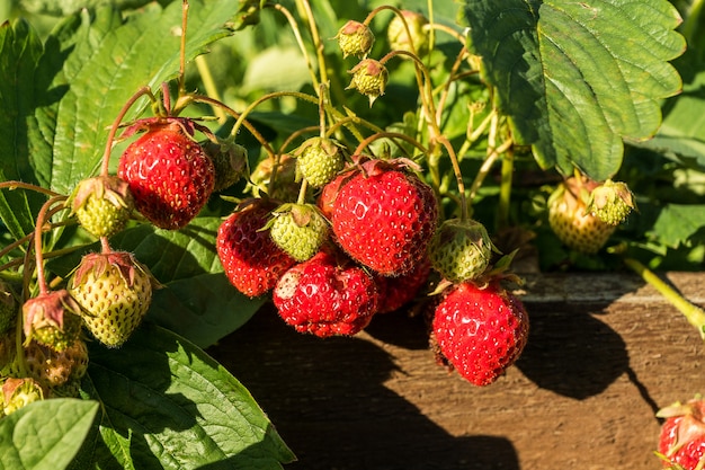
For this image, is the ripe red strawberry located at 385,216 less than 0.8 metres away from the camera? Answer yes or no.

yes

How far from the camera would you say the hairy stem located at 117,124 is? (Unit: m)

about 0.402 metres

What distance separates the strawberry stem located at 38,238 from the camera? (Unit: m)

about 0.392 metres

Are the camera and the red berry cluster separated by more than 0.2 metres? Answer yes or no.

yes

Quick one: depth of point 119,381? (Unit: m)

about 0.440 metres

Taking 0.9 metres as the threshold, is the green leaf located at 181,278 beyond it from the camera? Answer yes or no.

no

What depth would a depth sensor at the camera report for point 6,70? (Unit: m)

about 0.477 metres

For this image, determine the depth of point 702,373. (Unit: m)

about 0.505 metres

